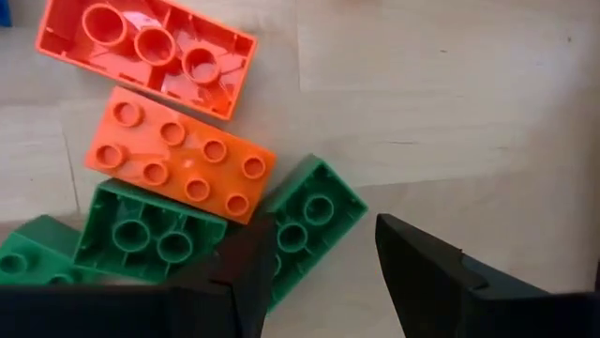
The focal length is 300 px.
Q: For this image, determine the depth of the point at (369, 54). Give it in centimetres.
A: about 15.1 cm
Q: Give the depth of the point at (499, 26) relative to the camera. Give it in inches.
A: about 6.4 in
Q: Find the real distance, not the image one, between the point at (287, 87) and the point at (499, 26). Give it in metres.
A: about 0.121 m
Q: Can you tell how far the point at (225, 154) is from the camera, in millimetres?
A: about 116 mm
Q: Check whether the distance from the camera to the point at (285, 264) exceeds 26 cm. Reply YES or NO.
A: NO
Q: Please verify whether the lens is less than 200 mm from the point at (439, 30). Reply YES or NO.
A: YES
